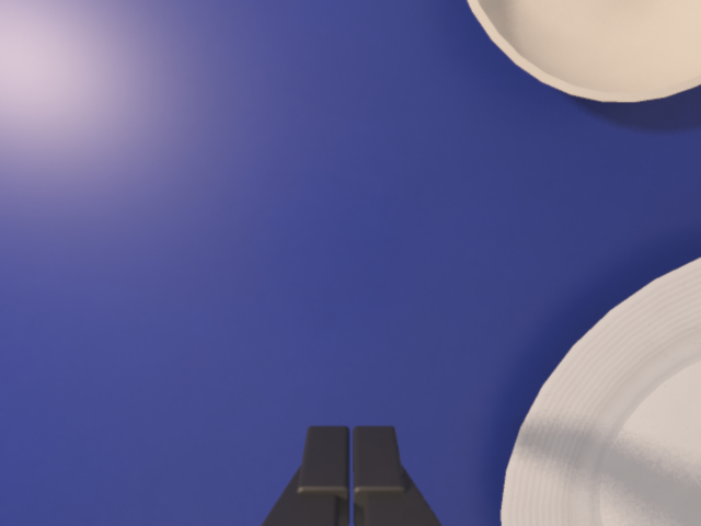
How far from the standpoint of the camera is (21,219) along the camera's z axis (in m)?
0.198

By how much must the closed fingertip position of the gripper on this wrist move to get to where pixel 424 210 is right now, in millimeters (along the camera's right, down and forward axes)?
(31, -69, 80)

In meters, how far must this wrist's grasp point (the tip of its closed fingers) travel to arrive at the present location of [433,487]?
0.128

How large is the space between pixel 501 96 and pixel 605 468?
179mm

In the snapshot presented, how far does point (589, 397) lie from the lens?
0.692 ft

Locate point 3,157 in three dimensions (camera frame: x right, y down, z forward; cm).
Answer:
(-14.0, -4.3, 19.3)

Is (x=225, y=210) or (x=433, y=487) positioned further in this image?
(x=433, y=487)

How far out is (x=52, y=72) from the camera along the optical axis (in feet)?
0.616

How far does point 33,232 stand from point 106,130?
5.4 centimetres

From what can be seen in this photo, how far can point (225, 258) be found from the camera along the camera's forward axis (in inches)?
8.06

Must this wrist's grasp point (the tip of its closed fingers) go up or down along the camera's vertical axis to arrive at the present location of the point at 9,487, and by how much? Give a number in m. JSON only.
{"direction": "down", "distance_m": 0.057}

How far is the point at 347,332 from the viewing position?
213 mm

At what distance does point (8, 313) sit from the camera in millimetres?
206

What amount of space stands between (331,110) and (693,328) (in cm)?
18.2

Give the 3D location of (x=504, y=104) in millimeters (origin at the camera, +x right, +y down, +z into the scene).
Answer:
(63, -65, 197)

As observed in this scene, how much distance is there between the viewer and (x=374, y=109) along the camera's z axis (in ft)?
0.640

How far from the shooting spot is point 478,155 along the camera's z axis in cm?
20.0

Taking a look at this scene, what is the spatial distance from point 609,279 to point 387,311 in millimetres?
100

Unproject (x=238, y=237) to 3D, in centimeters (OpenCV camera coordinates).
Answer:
(-4.8, -1.1, 20.3)

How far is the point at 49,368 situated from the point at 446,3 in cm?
22.8

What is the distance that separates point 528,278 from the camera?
212mm

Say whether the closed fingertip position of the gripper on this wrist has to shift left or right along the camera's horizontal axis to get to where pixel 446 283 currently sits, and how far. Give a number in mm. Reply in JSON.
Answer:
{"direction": "right", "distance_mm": 42}

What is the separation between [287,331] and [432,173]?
0.305 ft
